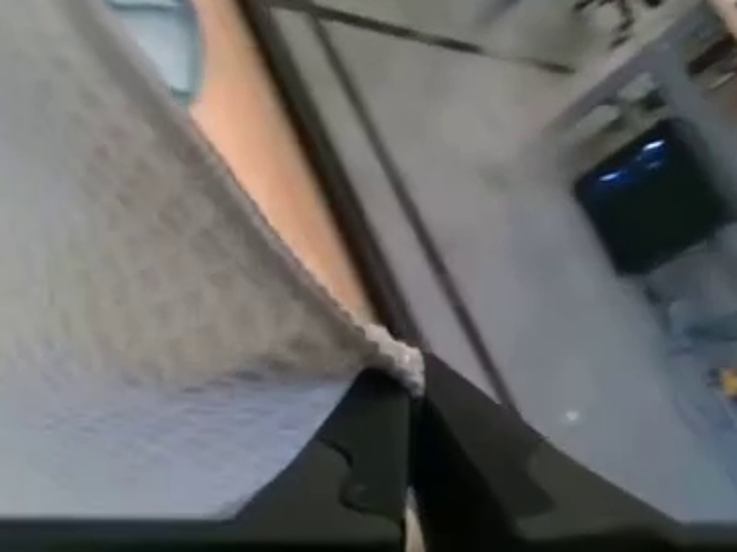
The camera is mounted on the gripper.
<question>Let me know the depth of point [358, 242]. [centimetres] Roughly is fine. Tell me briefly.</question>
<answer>The range from the camera to point [358, 242] is 49 centimetres.</answer>
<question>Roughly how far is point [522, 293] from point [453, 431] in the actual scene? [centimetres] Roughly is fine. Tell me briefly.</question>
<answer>The straight-line distance between point [522, 293] and point [453, 431] is 222 centimetres.</answer>
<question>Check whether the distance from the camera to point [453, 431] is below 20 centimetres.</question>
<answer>yes</answer>
